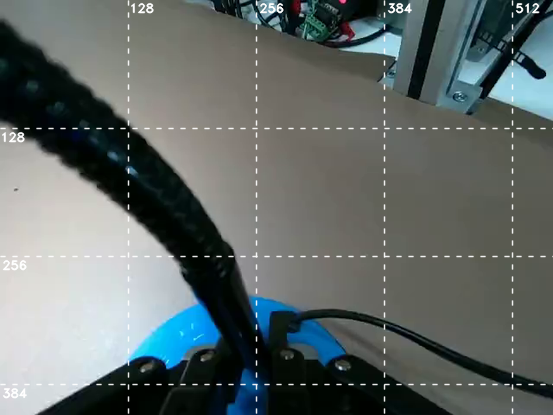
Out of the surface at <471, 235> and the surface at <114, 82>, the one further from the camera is the surface at <114, 82>.
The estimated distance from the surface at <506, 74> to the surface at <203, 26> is 321 millimeters.
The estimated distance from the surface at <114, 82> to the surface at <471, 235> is 359 millimeters.
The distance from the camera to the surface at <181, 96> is 322 millimeters.
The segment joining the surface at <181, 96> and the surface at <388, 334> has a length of 273 millimeters.
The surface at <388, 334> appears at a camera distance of 182 millimeters.
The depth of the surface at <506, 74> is 293 millimeters.
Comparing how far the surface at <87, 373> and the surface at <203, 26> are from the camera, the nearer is the surface at <87, 373>.
